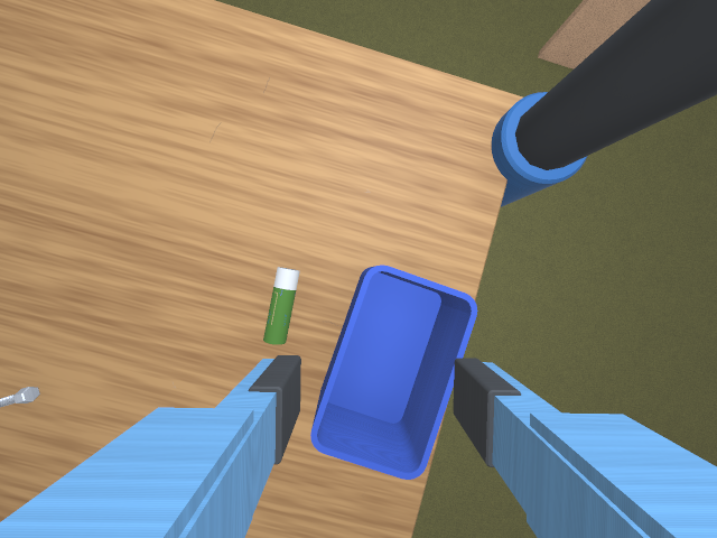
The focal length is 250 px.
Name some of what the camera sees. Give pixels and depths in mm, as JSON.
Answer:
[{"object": "battery", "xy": [281, 306], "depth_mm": 229}, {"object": "bolt", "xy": [21, 397], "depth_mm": 227}, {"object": "bin", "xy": [392, 372], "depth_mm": 251}]

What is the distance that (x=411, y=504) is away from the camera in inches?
9.97

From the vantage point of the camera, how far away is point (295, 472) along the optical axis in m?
0.249

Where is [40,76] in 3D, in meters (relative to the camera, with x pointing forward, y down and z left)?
(0.243, -0.185, 0.306)

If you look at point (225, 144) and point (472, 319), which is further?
point (225, 144)

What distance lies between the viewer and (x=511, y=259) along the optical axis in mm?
1070

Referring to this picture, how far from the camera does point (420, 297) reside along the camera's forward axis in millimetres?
253

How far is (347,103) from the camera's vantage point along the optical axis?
0.255 metres

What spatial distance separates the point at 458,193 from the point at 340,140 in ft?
0.434

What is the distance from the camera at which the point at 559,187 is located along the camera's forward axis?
1.082 metres

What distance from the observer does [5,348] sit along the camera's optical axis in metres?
0.239

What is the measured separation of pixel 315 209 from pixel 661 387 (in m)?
1.695

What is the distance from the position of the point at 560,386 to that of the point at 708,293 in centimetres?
78.1

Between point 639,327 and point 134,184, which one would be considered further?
point 639,327

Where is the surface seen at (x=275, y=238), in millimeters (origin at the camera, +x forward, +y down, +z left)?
(250, -31, 83)

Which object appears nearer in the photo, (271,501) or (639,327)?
(271,501)

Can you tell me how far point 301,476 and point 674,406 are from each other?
170.6 centimetres

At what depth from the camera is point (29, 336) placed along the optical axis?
0.787 feet
